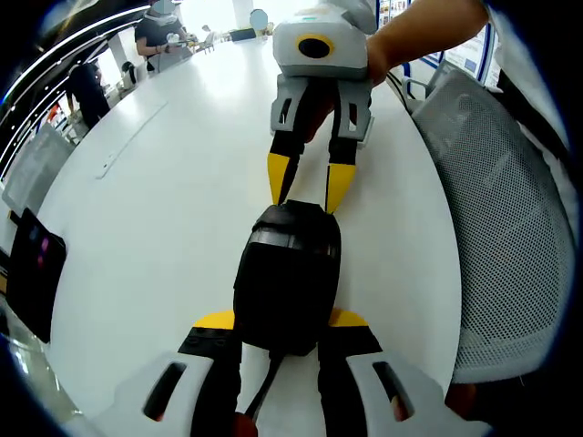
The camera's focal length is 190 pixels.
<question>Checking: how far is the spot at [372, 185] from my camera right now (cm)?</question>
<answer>20.3</answer>
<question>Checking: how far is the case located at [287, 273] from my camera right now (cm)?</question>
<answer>7.2</answer>
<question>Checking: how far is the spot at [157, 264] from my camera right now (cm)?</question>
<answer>16.8</answer>
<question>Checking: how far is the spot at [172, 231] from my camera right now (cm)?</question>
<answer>18.6</answer>
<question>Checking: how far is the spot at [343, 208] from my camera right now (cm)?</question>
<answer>19.0</answer>
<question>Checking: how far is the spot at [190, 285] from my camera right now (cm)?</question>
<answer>15.8</answer>
